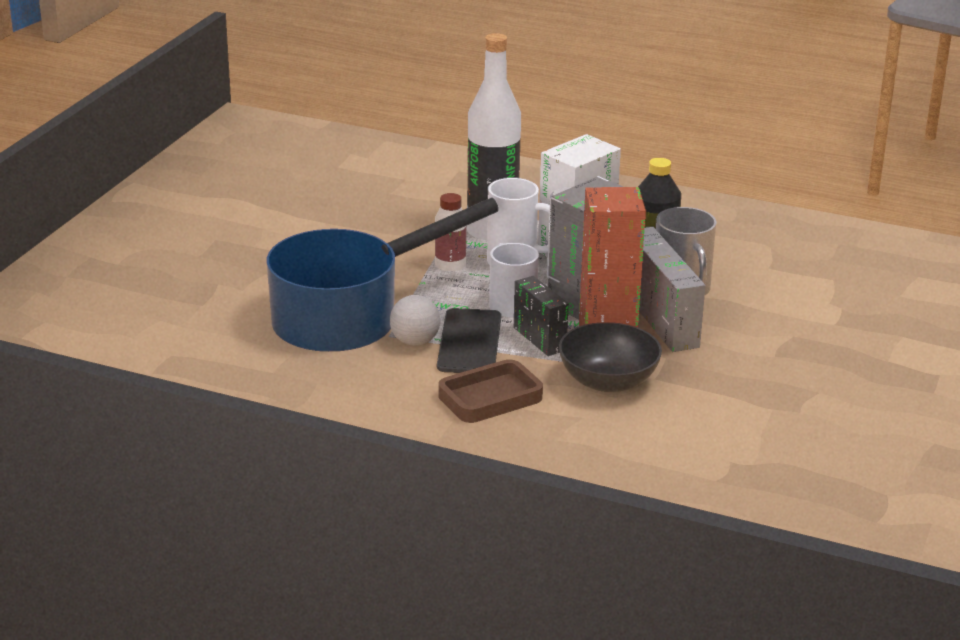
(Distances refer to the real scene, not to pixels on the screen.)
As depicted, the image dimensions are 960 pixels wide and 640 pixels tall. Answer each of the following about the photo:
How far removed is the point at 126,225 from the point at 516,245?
60.9 cm

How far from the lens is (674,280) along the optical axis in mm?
2343

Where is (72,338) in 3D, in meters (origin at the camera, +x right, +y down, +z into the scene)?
(-0.539, 0.024, 2.382)

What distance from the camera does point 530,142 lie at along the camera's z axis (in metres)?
4.490

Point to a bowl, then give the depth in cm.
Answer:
(609, 355), 234.4 cm

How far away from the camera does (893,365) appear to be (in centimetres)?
235.2

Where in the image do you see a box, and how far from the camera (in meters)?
(670, 294), 2.347 meters

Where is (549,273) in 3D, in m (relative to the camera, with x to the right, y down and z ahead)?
(0.095, -0.063, 2.453)

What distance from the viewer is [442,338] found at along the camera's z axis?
7.807 ft

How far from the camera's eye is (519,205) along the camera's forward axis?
8.219ft

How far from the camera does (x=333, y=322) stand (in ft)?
7.674

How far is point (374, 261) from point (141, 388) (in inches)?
25.91

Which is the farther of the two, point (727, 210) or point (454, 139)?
point (454, 139)

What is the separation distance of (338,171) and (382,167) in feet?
0.231

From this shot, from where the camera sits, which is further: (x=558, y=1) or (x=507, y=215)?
(x=558, y=1)

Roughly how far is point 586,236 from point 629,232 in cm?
6.4

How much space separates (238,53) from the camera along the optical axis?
16.306 ft

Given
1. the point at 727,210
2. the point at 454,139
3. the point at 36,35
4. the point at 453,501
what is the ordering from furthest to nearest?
1. the point at 36,35
2. the point at 454,139
3. the point at 727,210
4. the point at 453,501

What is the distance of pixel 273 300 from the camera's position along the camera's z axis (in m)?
2.373
